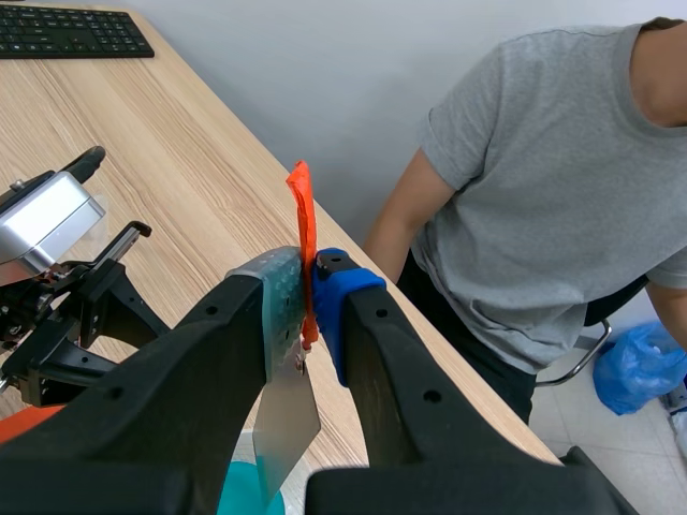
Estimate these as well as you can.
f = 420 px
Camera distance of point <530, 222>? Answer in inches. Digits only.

26.9

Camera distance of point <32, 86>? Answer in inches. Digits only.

22.2

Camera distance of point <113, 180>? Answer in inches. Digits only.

20.3

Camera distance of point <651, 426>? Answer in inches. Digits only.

64.9

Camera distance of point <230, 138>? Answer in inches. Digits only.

25.5

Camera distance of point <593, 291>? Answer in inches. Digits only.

27.2

